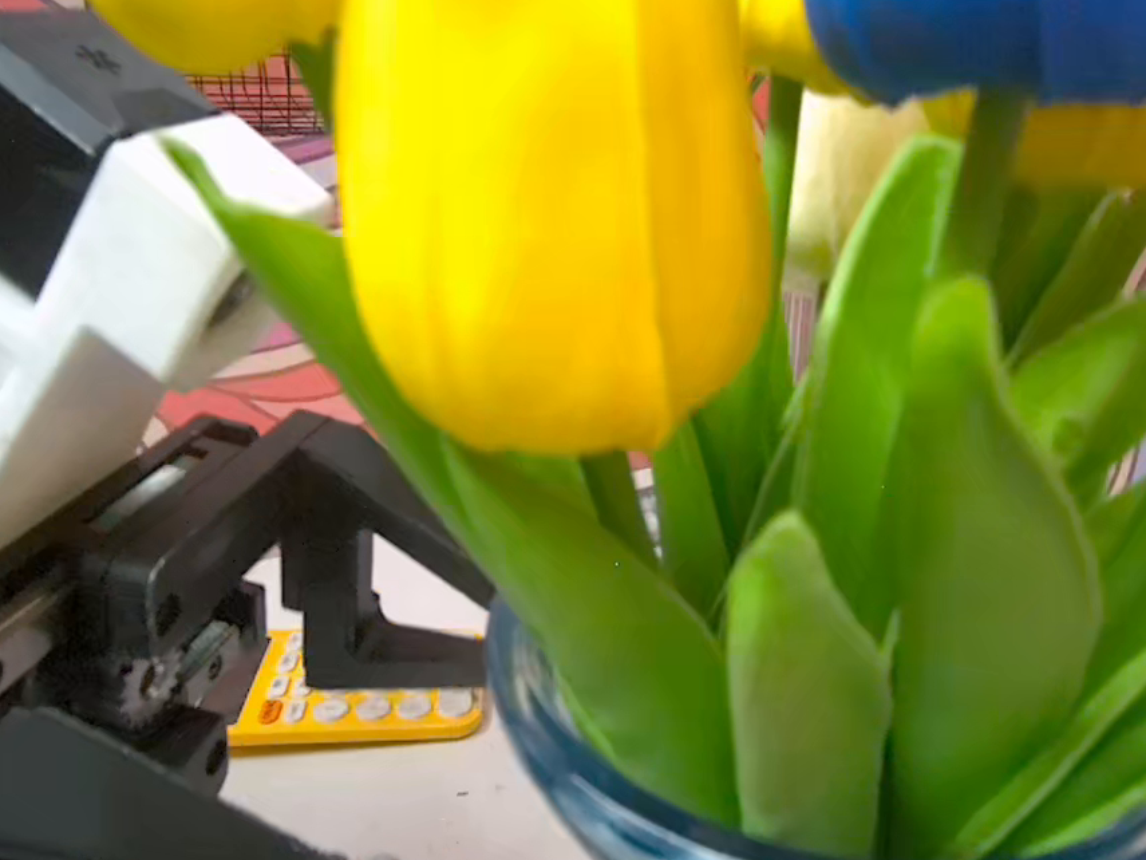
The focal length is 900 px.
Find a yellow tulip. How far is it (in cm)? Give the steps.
Pixel: (549, 157)
Endpoints: (339, 132), (744, 74)
Size in pixels = √((744 − 339)² + (132 − 74)²) = 409 px
Physical size ≈ 2.8 cm
Distance from the camera = focal length × physical size ÷ size in pixels = 900 × 2.8 ÷ 409 = 6.2 cm
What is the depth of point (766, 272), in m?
0.071
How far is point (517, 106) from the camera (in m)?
0.058
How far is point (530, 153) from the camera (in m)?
0.059
